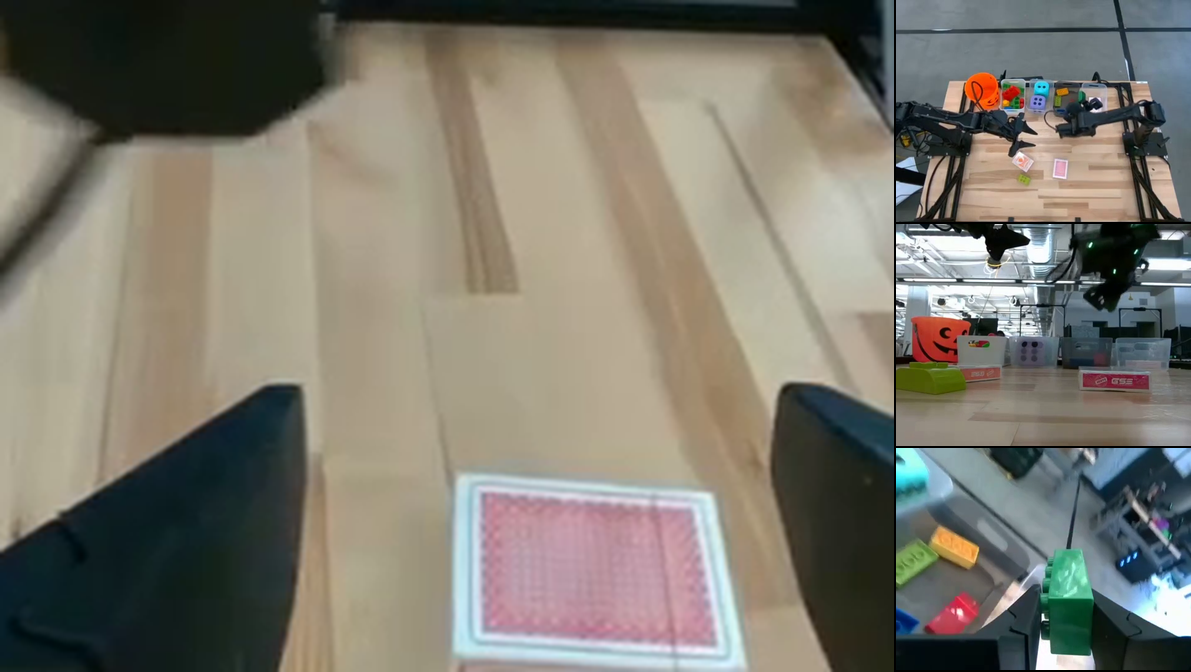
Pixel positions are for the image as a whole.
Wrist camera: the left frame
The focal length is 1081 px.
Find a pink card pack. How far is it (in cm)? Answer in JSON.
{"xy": [592, 580], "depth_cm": 34.6}
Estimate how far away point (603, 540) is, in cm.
35.7
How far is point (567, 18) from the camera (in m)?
0.625
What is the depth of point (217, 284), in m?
0.447
